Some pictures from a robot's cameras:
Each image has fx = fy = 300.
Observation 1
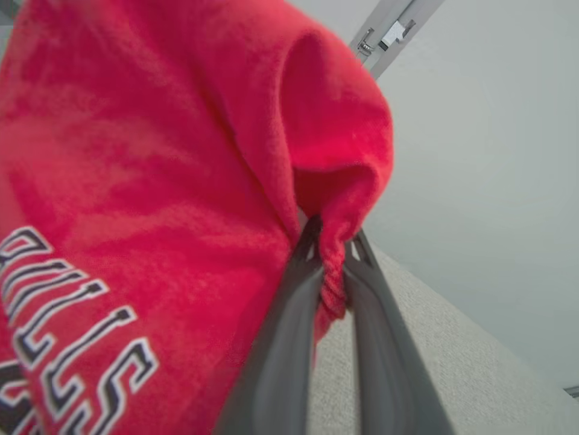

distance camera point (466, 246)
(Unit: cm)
52.5 cm
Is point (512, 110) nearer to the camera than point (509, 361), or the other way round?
point (509, 361)
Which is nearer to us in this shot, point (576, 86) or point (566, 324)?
point (576, 86)
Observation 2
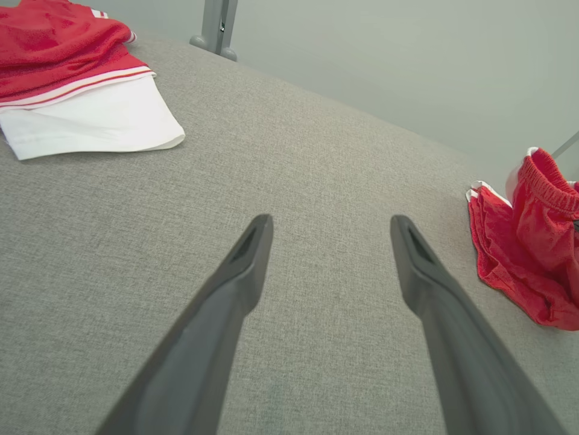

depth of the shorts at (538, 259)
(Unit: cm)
25.3 cm
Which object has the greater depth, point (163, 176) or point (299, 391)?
point (163, 176)
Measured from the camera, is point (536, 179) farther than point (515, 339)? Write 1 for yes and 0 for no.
0
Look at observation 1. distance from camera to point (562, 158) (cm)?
37.3 cm
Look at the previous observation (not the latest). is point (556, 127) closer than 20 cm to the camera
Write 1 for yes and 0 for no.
0
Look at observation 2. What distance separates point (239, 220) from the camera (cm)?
23.7 cm
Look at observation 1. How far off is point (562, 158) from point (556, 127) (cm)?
5.1 cm
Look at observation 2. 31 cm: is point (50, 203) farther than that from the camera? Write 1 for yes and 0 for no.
0
